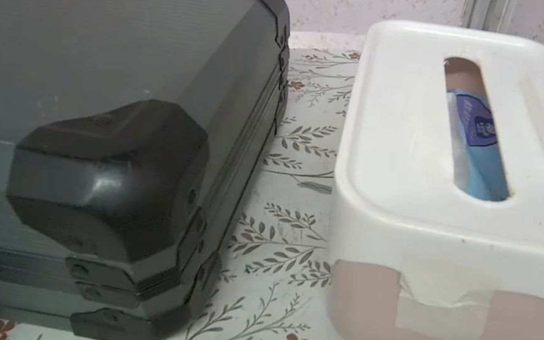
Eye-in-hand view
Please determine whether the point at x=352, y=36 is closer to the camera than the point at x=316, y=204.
Nope
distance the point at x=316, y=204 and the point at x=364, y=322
107 mm
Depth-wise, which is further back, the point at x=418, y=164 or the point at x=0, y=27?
The point at x=0, y=27
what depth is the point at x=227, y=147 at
206 mm
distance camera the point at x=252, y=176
270 mm
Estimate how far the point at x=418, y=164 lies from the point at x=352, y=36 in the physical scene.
363 mm
